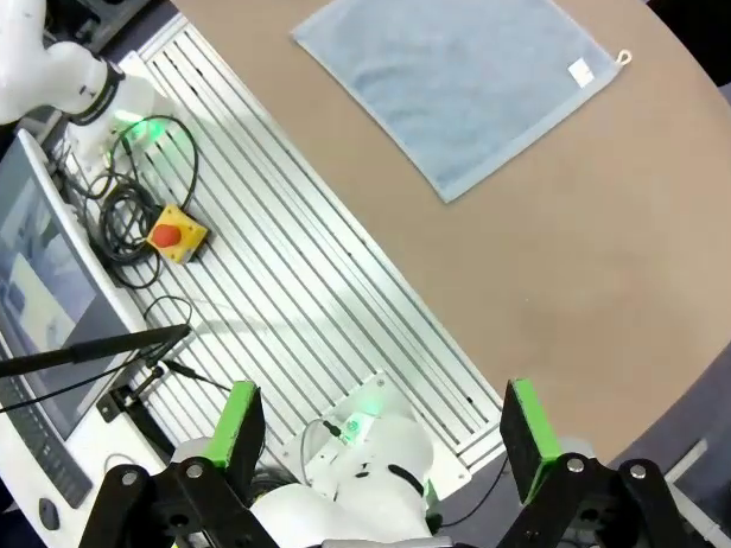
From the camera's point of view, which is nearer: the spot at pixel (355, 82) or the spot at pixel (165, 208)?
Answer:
I'd say the spot at pixel (355, 82).
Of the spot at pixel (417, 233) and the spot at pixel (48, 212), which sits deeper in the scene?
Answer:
The spot at pixel (48, 212) is further.
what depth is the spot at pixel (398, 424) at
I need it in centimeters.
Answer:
Maybe 63.9 cm.
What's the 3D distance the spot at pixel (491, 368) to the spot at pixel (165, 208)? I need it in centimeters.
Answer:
Somewhere around 56.0 cm.
